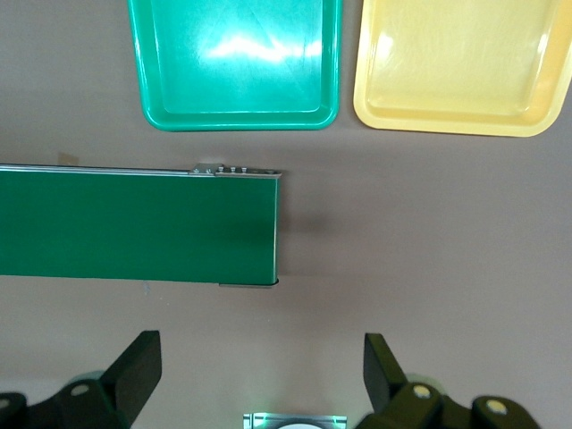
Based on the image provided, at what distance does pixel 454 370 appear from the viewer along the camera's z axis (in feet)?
1.995

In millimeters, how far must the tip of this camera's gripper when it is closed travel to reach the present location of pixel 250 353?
474

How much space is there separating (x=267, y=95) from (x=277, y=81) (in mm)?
21

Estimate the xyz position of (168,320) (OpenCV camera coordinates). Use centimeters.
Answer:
(-20.1, 17.5, 57.8)

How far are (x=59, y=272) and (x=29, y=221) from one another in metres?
0.078

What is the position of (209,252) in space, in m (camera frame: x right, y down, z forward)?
(-0.105, 0.049, 0.462)

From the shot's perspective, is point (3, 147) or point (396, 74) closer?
point (396, 74)

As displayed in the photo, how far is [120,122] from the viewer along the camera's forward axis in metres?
0.472

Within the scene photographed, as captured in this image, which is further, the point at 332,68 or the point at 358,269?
the point at 358,269

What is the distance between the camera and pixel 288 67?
445 mm

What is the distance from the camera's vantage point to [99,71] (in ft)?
1.478

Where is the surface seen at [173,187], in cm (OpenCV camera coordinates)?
(-14.3, -3.6, 43.1)

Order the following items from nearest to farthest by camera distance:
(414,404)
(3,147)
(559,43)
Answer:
(414,404) < (559,43) < (3,147)

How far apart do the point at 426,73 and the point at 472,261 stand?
29.1 centimetres

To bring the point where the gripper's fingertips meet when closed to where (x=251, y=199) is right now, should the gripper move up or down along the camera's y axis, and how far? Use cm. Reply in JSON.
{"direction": "up", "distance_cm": 8.0}

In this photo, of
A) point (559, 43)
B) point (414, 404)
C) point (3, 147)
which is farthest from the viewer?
point (3, 147)

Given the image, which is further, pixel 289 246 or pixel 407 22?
pixel 289 246

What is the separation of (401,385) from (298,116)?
15.57 inches

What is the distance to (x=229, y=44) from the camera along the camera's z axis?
1.434 ft

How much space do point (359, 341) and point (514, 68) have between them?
0.463 metres

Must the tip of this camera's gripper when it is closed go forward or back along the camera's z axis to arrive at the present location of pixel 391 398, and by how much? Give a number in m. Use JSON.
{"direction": "back", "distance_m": 0.053}

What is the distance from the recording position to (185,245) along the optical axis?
45.8 cm

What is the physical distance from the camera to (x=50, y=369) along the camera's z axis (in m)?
0.616

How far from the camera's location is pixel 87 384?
0.111 meters

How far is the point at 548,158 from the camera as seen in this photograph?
0.479 metres

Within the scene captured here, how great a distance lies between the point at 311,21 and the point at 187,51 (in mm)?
162

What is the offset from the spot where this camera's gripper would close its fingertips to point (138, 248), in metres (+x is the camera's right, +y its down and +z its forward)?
(-0.188, -0.017, 0.295)
